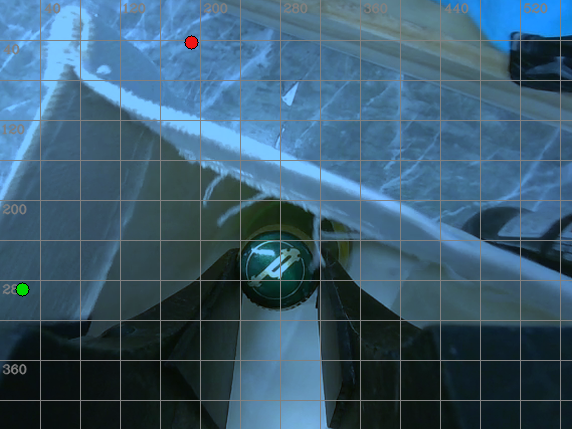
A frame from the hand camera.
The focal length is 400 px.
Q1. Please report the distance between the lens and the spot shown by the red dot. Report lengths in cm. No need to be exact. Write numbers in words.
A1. Thirty-two centimetres

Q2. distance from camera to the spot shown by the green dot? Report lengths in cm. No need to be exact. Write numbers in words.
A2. Seven centimetres

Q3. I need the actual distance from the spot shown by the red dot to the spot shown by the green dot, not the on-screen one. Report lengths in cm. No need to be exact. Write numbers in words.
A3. Twenty-nine centimetres

